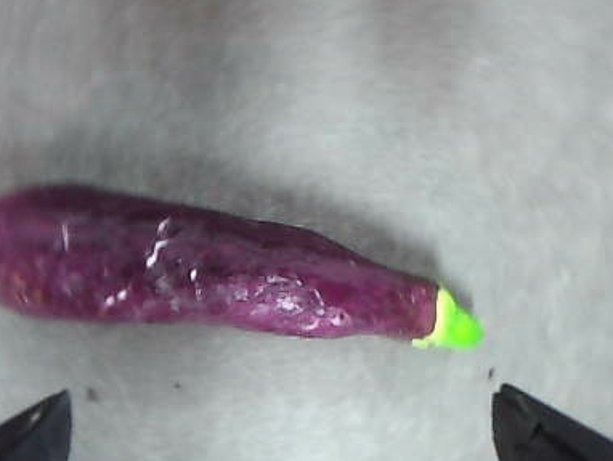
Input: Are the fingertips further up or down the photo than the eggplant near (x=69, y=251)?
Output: down
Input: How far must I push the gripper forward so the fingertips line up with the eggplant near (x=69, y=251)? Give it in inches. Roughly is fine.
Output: 3 inches
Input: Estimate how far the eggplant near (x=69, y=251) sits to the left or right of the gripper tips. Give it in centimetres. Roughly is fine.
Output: left 6 centimetres
